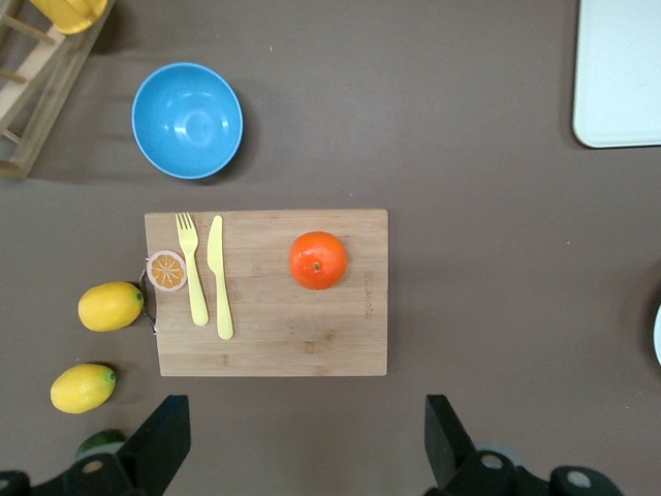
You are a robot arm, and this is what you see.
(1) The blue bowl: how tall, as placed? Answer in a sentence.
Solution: I'd say 50 mm.
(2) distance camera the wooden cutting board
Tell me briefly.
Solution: 567 mm or so.
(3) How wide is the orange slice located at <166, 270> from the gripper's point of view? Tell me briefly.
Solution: 54 mm or so.
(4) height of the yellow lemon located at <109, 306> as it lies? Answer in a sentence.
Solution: I'd say 57 mm.
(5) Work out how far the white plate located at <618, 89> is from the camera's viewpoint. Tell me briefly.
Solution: 514 mm.
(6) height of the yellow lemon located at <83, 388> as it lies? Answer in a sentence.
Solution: It stands 55 mm high.
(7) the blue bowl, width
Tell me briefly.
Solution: 131 mm, roughly.
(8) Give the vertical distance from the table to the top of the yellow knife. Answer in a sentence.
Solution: It reaches 16 mm.
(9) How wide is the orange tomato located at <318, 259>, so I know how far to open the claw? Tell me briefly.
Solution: Something like 71 mm.
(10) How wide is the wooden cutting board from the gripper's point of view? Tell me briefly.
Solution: 323 mm or so.
